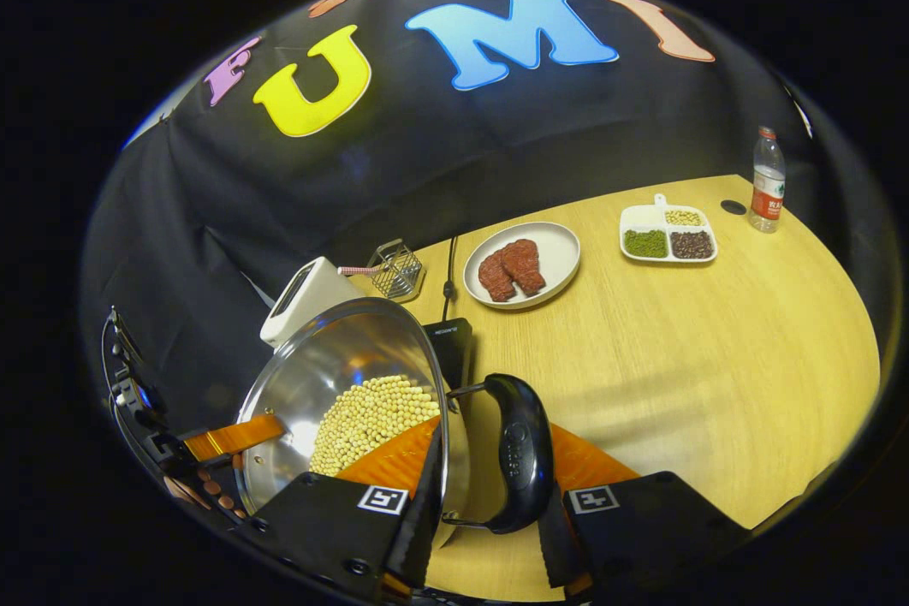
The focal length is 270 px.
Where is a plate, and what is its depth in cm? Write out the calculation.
Pixel: (558, 243)
Edge pixels: (464, 283), (579, 248)
Span in the image = sqrt((579 - 464)^2 + (283 - 248)^2) = 120 px
Real span ≈ 21.2 cm
Depth = focal length * real span / span in the image = 270 * 21.2 / 120 = 47.7 cm
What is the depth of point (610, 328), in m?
0.33
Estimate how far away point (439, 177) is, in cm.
54.8
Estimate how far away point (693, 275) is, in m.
0.32
